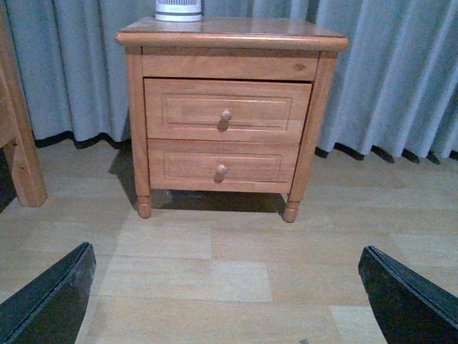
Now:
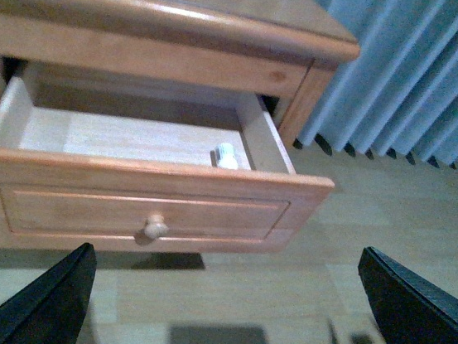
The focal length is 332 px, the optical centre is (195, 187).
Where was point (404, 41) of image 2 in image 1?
out of view
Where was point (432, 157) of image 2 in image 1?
out of view
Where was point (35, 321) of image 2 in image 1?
on the gripper
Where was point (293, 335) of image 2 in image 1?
out of view
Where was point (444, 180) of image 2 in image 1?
out of view
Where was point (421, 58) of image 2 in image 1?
out of view
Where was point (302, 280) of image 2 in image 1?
hidden
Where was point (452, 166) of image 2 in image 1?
out of view
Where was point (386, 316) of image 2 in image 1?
on the gripper
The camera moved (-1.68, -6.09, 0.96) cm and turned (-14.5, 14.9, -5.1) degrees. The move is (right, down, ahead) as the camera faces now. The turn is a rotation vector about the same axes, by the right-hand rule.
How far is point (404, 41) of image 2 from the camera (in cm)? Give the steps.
In image 1: out of view, so can't triangulate
Estimated depth ≈ 85.3 cm
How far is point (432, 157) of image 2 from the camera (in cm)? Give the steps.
In image 1: out of view, so can't triangulate
Estimated depth ≈ 129.1 cm
